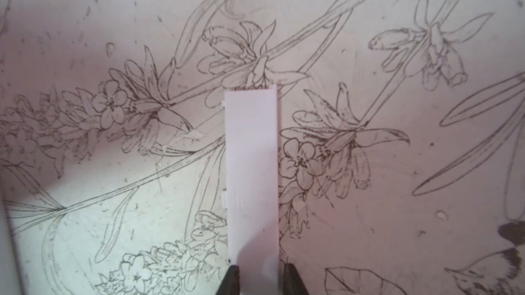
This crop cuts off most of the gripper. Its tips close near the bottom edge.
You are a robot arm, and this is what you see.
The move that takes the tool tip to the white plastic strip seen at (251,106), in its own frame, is 0.6 cm to the left, 6.6 cm up and 3.5 cm forward.
